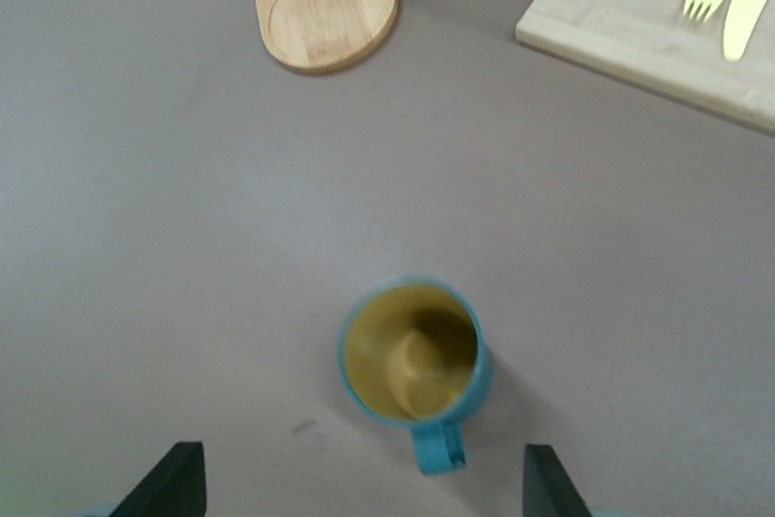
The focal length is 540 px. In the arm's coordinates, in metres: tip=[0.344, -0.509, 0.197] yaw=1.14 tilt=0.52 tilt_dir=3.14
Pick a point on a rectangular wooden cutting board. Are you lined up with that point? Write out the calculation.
Rectangular wooden cutting board: pixel (606, 14)
Going straight down, the gripper lands at: (461, 481)
Gap right in the image ≈ 0.143 m
Gap up in the image ≈ 0.343 m
Image right, in the arm's axes = (cos(yaw), sin(yaw)) = (cos(1.14), sin(1.14)) = (0.418, 0.909)
Image up, in the arm's axes = (-sin(yaw), cos(yaw)) = (-0.909, 0.418)
Move = gap right · image right + gap up · image up = 0.143 · (0.418, 0.909) + 0.343 · (-0.909, 0.418) = (-0.252, 0.273) m
Goal = tip + move = (0.344, -0.509) + (-0.252, 0.273) = (0.092, -0.236) m
Length of the move = √((-0.252)² + 0.273²) = 0.372 m
Lined up (within 0.02 m)? 0.372 ≥ 0.02, so no
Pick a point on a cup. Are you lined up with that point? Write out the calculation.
Cup: pixel (414, 355)
Going straight down, the gripper lands at: (461, 481)
Gap right in the image ≈ -0.028 m
Gap up in the image ≈ 0.086 m
Image right, in the arm's axes = (cos(yaw), sin(yaw)) = (cos(1.14), sin(1.14)) = (0.418, 0.909)
Image up, in the arm's axes = (-sin(yaw), cos(yaw)) = (-0.909, 0.418)
Move = gap right · image right + gap up · image up = -0.028 · (0.418, 0.909) + 0.086 · (-0.909, 0.418) = (-0.090, 0.010) m
Goal = tip + move = (0.344, -0.509) + (-0.090, 0.010) = (0.254, -0.499) m
Length of the move = √((-0.090)² + 0.010²) = 0.091 m
Lined up (within 0.02 m)? 0.091 ≥ 0.02, so no
